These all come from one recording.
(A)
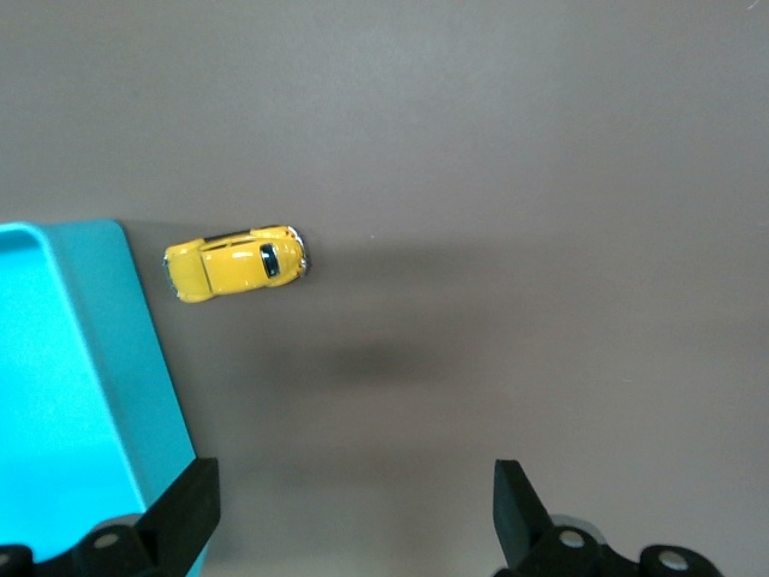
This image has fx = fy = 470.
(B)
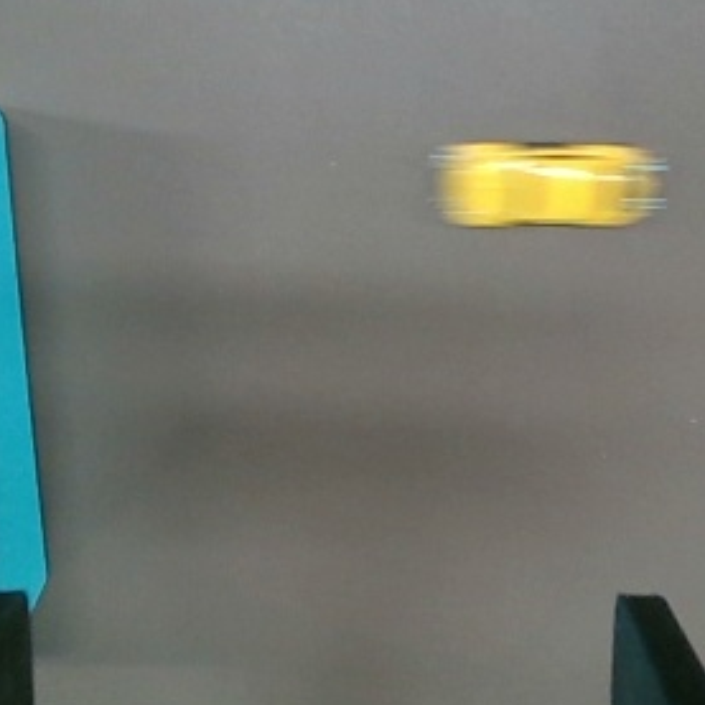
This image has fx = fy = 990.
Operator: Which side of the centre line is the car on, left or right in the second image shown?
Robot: Right
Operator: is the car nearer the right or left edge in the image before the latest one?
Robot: Left
